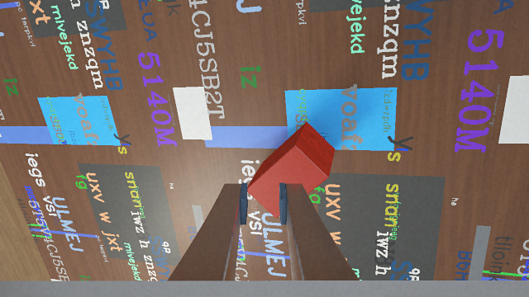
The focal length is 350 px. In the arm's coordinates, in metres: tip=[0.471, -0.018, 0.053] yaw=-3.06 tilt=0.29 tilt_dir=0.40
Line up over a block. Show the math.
Block: at (293, 167)
Spot straight below the gripper: (275, 170)
Error right in the image ≈ 0.008 m
Error up in the image ≈ 0.002 m
Image right, in the arm's axes = (cos(yaw), sin(yaw)) = (cos(-3.06), sin(-3.06)) = (-0.997, -0.082)
Image up, in the arm's axes = (-sin(yaw), cos(yaw)) = (0.082, -0.997)
Move = error right × image right + error up × image up = 0.008 × (-0.997, -0.082) + 0.002 × (0.082, -0.997) = (-0.008, -0.003) m
Target = tip + move = (0.471, -0.018) + (-0.008, -0.003) = (0.463, -0.021) m
Length of the move = √((-0.008)² + (-0.003)²) = 0.009 m
Already lined up (within 0.02 m)? 0.009 < 0.02, so yes
